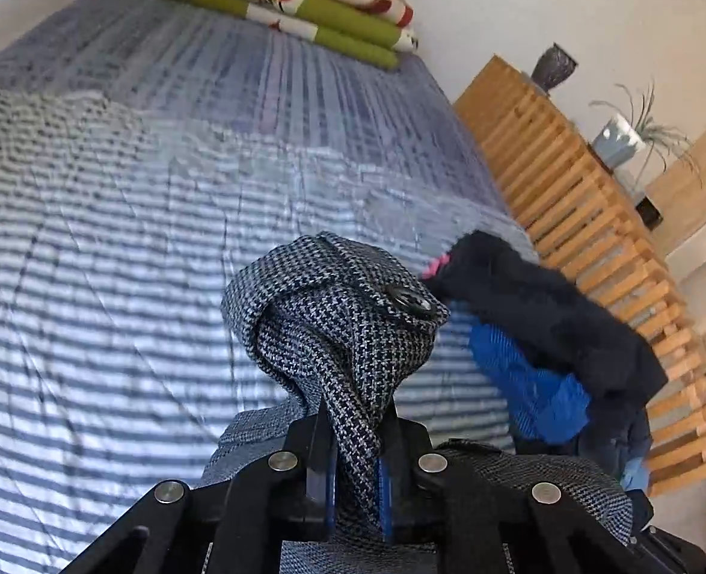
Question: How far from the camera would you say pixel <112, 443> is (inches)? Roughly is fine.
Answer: 11 in.

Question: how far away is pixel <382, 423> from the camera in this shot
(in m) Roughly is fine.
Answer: 0.09 m.

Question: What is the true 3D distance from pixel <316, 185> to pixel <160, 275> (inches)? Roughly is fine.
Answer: 12 in.

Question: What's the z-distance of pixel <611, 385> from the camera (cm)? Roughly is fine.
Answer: 39 cm.

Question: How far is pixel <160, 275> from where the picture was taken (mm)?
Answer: 385 mm.

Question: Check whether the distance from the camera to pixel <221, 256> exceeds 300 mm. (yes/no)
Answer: Yes.

